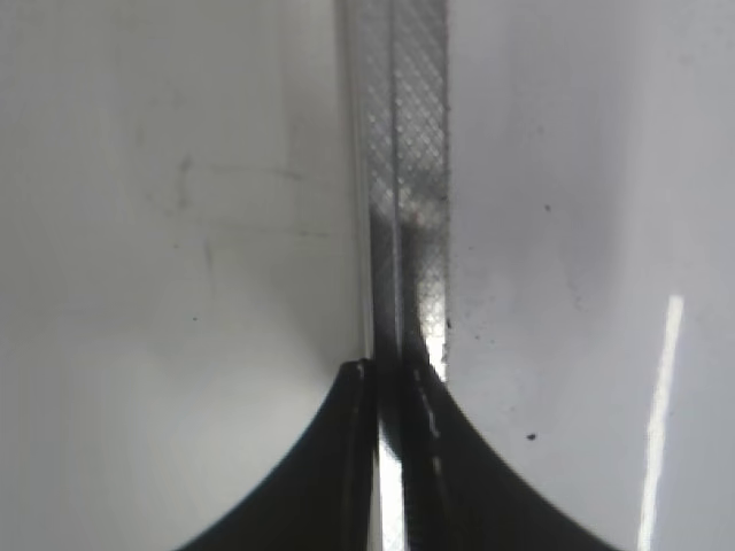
Query: From where this photo was taken, how far away is the surface at <318, 189>? (in cm)
Result: 10.8 cm
Query: distance camera the surface at <474, 113>
(in cm)
Result: 10.6 cm
Query: i need the depth for the surface at <439, 335>
(in cm)
Result: 11.7 cm
Query: Along the viewing direction, how far away is the surface at <419, 38>? (in cm)
Result: 10.1 cm
Query: How far back from the lens is the surface at <202, 133>? (in cm)
Result: 10.5 cm
Query: How far does the surface at <439, 335> sit from the surface at <677, 44>? (in cm)
Result: 7.2 cm
Query: distance from camera to the surface at <677, 44>? (in cm)
Result: 10.9 cm
